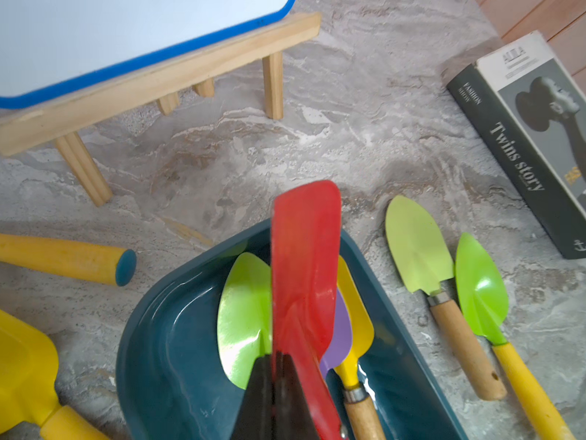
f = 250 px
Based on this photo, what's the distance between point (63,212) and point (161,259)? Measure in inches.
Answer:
3.2 inches or so.
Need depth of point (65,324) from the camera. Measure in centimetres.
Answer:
Roughly 16.2 centimetres.
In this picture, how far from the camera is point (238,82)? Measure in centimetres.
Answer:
That's 26.2 centimetres.
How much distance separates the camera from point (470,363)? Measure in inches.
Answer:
Close to 9.3 inches.
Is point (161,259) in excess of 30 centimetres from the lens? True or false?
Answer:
false
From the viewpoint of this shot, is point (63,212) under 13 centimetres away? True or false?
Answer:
false
